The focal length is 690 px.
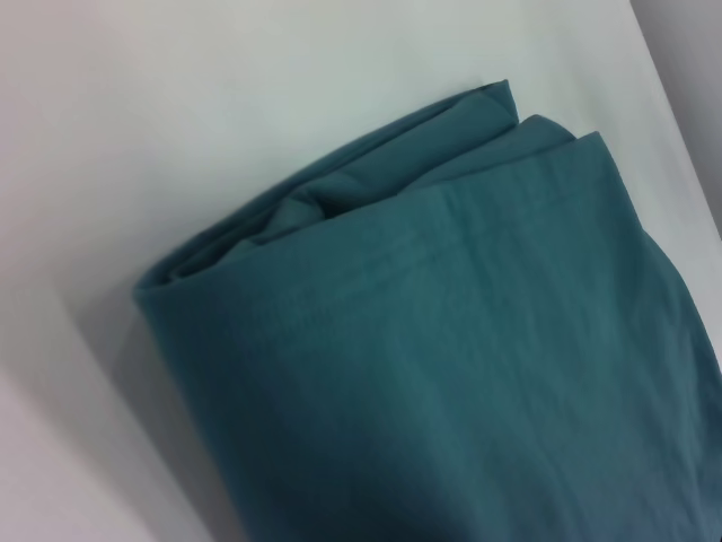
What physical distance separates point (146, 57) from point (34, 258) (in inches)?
2.88

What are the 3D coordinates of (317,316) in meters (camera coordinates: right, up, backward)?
(-0.009, -0.010, -0.172)

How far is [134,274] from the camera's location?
0.593 ft

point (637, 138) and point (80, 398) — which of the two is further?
point (637, 138)

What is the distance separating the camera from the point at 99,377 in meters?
0.17

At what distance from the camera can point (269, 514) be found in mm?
174

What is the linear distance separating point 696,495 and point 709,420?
1.61 inches

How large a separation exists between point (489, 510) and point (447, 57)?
22.4 cm

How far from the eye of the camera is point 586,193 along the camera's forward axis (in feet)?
0.98

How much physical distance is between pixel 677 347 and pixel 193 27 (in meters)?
0.25

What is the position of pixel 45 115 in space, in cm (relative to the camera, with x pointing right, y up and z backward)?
(-7.7, 4.0, -17.4)

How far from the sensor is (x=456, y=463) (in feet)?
0.63

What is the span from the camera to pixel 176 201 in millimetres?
197

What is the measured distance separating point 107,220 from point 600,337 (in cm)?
19.5

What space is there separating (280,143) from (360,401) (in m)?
0.10

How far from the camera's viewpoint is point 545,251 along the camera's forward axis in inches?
10.44

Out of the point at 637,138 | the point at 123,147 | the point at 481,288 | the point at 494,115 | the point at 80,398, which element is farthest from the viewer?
the point at 637,138

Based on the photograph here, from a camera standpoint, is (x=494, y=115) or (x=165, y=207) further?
(x=494, y=115)

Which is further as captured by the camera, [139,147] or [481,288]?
[481,288]

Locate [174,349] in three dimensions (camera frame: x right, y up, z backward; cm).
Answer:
(-4.3, -1.8, -16.5)

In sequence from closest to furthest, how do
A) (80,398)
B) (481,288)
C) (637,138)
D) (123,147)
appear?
(80,398) → (123,147) → (481,288) → (637,138)

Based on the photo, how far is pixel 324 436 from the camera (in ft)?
0.56

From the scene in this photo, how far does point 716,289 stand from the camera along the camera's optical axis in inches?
22.72
